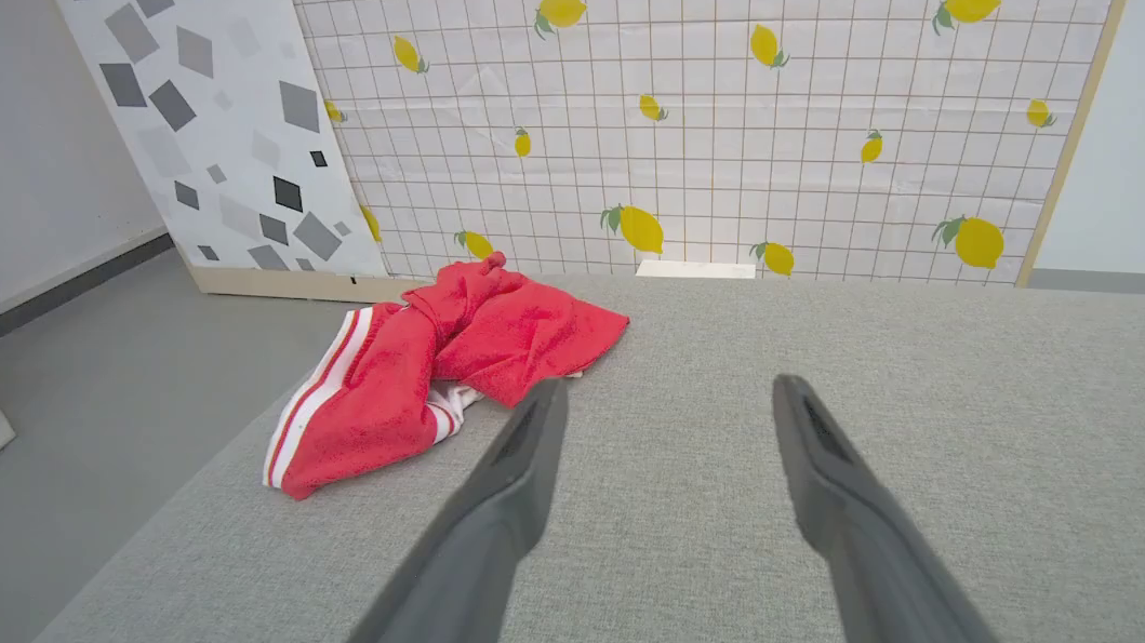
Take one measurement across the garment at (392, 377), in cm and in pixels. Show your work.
Real size ~ 19.1 cm
Opposite edges: (271, 438), (565, 293)
Apparent size = sqrt((565 - 271)**2 + (438 - 293)**2) = 328 px
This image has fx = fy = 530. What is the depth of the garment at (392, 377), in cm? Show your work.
Depth = focal length * real size / apparent size = 530 * 19.1 / 328 = 30.9 cm
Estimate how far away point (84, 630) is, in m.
0.235
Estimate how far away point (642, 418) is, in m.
0.312
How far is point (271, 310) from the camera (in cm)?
121.7
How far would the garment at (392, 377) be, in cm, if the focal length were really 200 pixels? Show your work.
Depth = focal length * real size / apparent size = 200 * 19.1 / 328 = 11.6 cm
